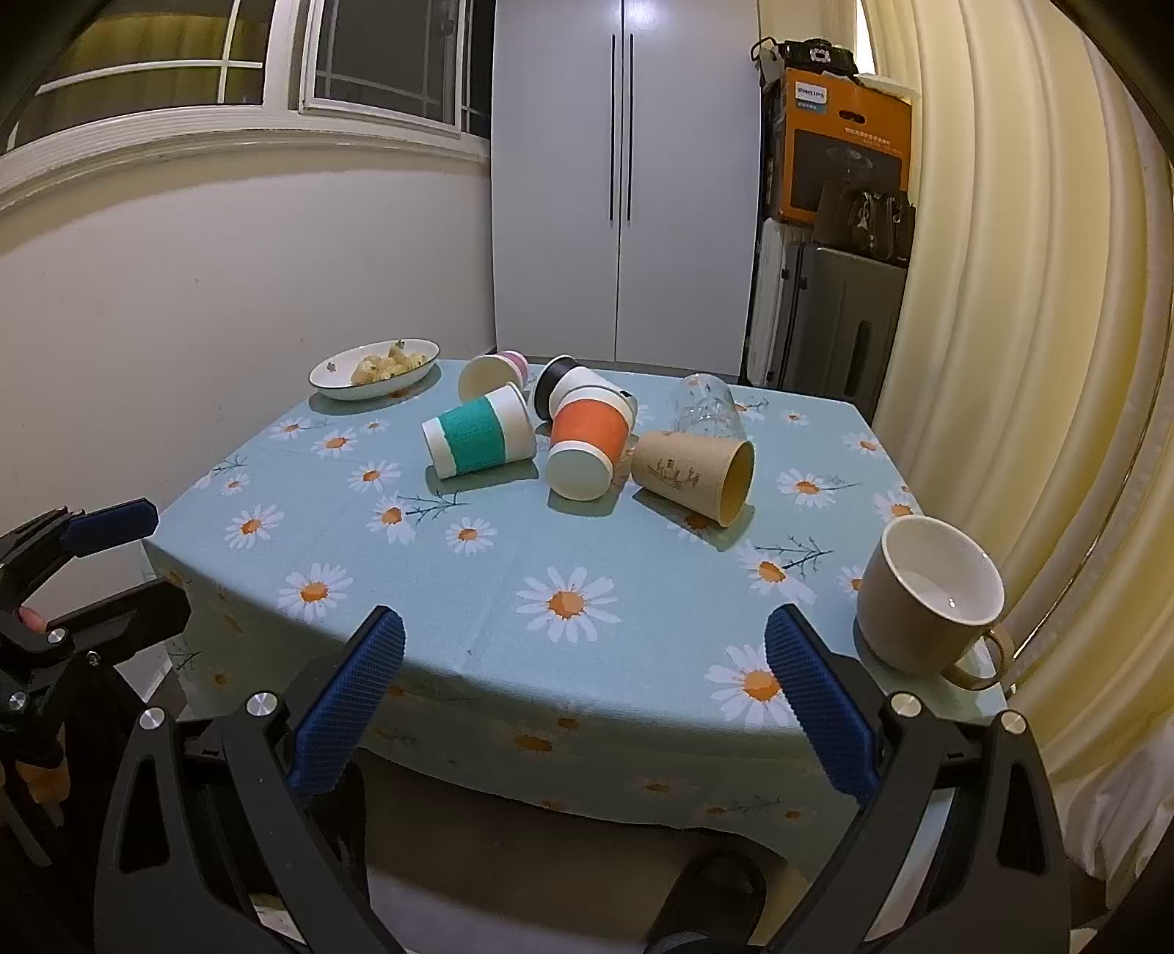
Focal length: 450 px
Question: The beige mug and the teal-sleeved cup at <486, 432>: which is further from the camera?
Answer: the teal-sleeved cup

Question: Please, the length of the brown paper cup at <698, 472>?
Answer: about 10.0 centimeters

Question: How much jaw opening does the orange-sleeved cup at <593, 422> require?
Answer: about 6.1 centimeters

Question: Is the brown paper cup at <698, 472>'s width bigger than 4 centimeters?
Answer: yes

